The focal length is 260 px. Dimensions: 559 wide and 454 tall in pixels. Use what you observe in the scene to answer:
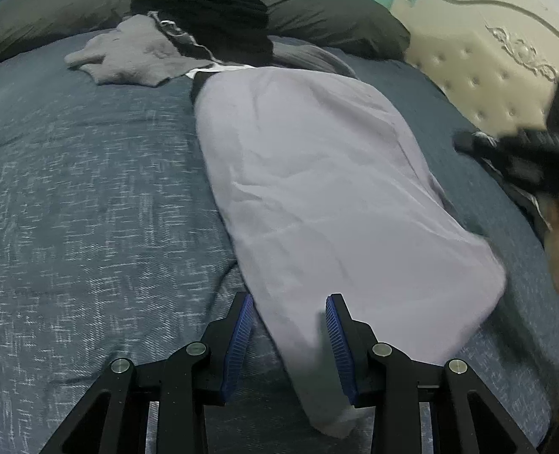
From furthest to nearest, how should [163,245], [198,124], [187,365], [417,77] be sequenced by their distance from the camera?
[417,77]
[198,124]
[163,245]
[187,365]

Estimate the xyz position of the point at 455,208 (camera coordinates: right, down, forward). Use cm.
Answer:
(25.1, -2.9, 31.4)

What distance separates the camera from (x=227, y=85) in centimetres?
22.5

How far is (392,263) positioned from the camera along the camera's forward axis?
14.7 cm

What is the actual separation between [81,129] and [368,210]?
11.46 inches

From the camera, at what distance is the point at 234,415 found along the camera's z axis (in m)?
0.114

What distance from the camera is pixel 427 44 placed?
75.5 centimetres

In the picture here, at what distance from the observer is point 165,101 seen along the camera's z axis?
0.899 feet

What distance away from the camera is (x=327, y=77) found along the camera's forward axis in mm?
239

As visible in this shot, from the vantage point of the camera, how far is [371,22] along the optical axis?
677mm

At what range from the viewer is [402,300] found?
0.445ft

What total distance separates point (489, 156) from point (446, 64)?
2.988ft

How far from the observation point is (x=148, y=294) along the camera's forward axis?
0.145 m

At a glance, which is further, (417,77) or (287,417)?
(417,77)

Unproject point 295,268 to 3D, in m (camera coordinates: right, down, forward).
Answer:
(0.009, 0.024, 0.150)

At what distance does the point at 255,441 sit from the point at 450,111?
3.174 ft

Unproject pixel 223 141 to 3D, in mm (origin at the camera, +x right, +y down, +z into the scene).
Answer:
(-45, -68, 196)

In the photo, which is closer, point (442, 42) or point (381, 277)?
point (381, 277)

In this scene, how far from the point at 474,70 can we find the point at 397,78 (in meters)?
0.321

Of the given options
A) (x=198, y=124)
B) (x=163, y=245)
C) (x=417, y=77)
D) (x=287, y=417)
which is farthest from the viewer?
(x=417, y=77)

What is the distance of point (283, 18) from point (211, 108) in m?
0.656

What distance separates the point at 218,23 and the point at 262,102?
284 millimetres

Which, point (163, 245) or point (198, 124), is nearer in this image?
point (163, 245)
